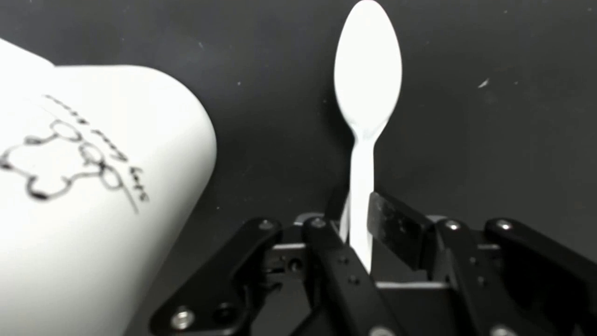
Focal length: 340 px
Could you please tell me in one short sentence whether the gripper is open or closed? The gripper is closed around the handle of the spoon.
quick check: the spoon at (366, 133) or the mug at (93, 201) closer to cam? The mug is closer.
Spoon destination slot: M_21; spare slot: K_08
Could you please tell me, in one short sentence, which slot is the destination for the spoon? The spoon's destination slot is M_21.
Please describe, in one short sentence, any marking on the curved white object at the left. It has a black line drawing with some handwritten-style lettering.
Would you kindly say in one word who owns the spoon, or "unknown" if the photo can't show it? Unknown
